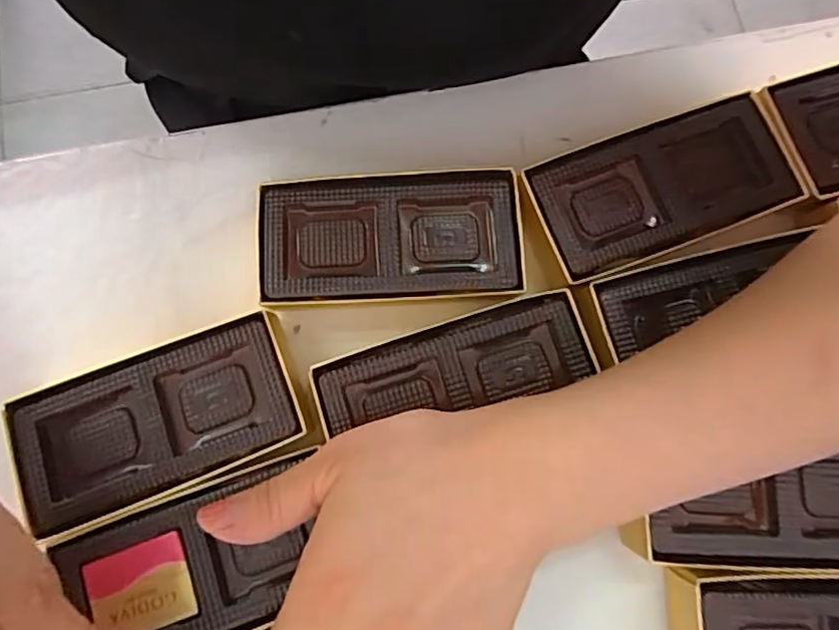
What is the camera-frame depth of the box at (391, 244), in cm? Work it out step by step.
Edge pixels: (257, 244), (519, 231)
True size parallel to the image plane ≈ 12.0 cm
Apparent size = √((519 − 257)² + (244 − 231)²) = 262 px
Focal length ≈ 620 px
Depth = focal length × true size ÷ apparent size = 620 × 12.0 ÷ 262 = 28.4 cm
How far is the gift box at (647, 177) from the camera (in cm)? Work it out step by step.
Edge pixels: (546, 228), (777, 141)
True size parallel to the image plane ≈ 11.4 cm
Apparent size = √((777 − 546)² + (228 − 141)²) = 247 px
Depth = focal length × true size ÷ apparent size = 620 × 11.4 ÷ 247 = 28.6 cm
